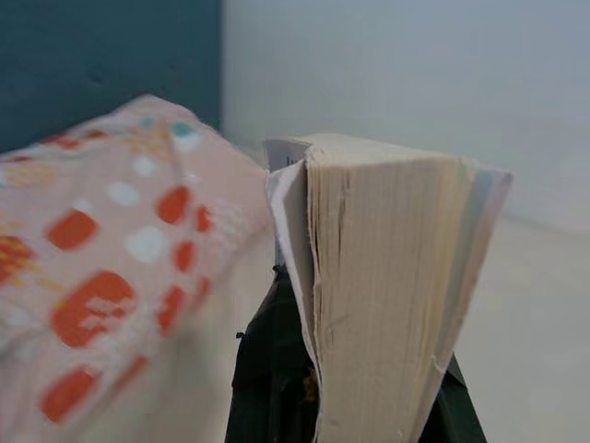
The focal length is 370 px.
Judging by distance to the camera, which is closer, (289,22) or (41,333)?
(41,333)

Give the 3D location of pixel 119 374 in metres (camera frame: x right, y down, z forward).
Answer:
(-0.207, 0.184, 0.441)

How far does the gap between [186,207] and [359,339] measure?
54.7 centimetres

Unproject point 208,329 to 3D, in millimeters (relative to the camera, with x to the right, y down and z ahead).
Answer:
(-126, 163, 549)

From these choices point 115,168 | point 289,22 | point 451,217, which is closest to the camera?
point 451,217

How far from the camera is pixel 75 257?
17.40 inches

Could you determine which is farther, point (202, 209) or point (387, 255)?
point (202, 209)

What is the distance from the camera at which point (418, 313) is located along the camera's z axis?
64 millimetres

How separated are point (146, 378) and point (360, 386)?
490mm

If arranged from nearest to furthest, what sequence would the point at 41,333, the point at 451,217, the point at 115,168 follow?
1. the point at 451,217
2. the point at 41,333
3. the point at 115,168

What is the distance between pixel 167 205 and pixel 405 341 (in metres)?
0.541

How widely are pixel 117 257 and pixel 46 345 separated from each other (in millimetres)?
126

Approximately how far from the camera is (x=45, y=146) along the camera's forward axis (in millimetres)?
558

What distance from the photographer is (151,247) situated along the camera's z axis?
0.511 m

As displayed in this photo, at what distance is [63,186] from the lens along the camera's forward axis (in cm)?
49.0

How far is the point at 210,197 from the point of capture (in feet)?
2.049

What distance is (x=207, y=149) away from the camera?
2.294 ft

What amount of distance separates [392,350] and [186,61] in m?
0.936

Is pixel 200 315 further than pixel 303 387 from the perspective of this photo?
Yes

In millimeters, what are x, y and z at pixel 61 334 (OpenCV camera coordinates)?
(-244, 122, 392)

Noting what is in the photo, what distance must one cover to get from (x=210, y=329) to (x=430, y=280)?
0.531 m

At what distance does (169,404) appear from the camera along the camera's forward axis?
453 mm

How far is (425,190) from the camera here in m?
0.060
